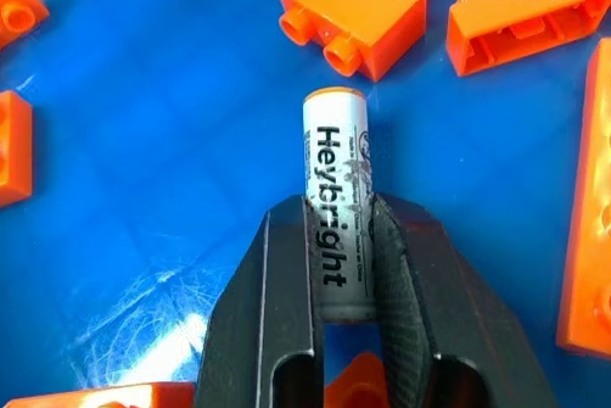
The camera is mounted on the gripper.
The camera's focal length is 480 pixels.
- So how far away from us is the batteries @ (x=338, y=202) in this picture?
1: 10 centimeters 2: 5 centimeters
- 1
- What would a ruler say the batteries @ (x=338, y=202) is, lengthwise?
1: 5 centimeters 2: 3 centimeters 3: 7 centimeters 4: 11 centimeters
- 1
